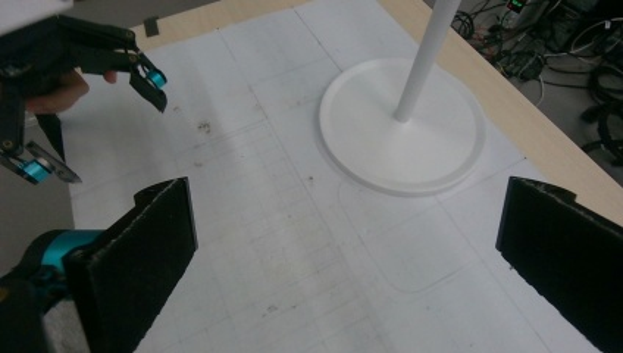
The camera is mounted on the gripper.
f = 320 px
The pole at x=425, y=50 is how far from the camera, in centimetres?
That's 30.6 cm.

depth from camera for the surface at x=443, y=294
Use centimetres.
It's about 31.1 cm away.

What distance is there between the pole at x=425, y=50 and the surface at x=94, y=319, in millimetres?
It comes to 325 mm.

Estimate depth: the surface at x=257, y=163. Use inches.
Estimated at 15.1 in.

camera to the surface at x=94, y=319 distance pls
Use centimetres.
5.6 cm, roughly.

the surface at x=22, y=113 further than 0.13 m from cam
yes

